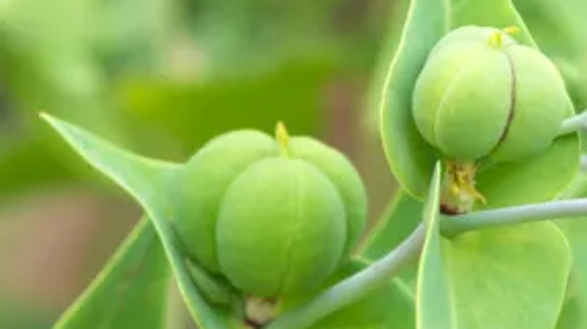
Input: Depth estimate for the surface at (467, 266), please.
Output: 11.0 in
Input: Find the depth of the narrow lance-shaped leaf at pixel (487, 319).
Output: 10.9 in
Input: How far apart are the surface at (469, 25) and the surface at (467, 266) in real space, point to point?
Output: 0.8 in
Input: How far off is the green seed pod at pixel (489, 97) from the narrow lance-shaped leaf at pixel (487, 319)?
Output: 0.8 in
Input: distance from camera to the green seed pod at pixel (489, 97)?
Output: 10.6 in
